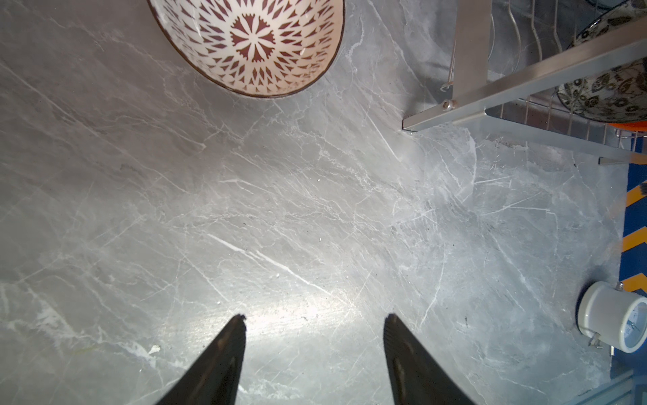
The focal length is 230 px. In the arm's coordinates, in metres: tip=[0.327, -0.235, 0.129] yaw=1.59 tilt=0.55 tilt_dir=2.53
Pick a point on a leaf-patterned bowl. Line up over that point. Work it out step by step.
Leaf-patterned bowl: pixel (585, 93)
Going straight down, the gripper lands at: (272, 256)
Error right in the picture ≈ 0.370 m
Error up in the picture ≈ 0.163 m
Picture right, in the arm's axes = (cos(yaw), sin(yaw)) = (cos(1.59), sin(1.59)) = (-0.019, 1.000)
Picture up, in the arm's axes = (-sin(yaw), cos(yaw)) = (-1.000, -0.019)
Move = error right · picture right + error up · picture up = 0.370 · (-0.019, 1.000) + 0.163 · (-1.000, -0.019) = (-0.170, 0.367) m
Target = tip + move = (0.327, -0.235) + (-0.170, 0.367) = (0.157, 0.132) m
Distance to move = √((-0.170)² + 0.367²) = 0.404 m
Already lined up (within 0.02 m)? 0.404 ≥ 0.02, so no
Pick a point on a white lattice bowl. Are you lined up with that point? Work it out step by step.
White lattice bowl: pixel (264, 47)
Going straight down, the gripper lands at: (272, 256)
Error right in the picture ≈ -0.008 m
Error up in the picture ≈ 0.159 m
Picture right, in the arm's axes = (cos(yaw), sin(yaw)) = (cos(1.59), sin(1.59)) = (-0.019, 1.000)
Picture up, in the arm's axes = (-sin(yaw), cos(yaw)) = (-1.000, -0.019)
Move = error right · picture right + error up · picture up = -0.008 · (-0.019, 1.000) + 0.159 · (-1.000, -0.019) = (-0.159, -0.011) m
Target = tip + move = (0.327, -0.235) + (-0.159, -0.011) = (0.168, -0.246) m
Distance to move = √((-0.159)² + (-0.011)²) = 0.159 m
Lined up (within 0.02 m)? 0.159 ≥ 0.02, so no
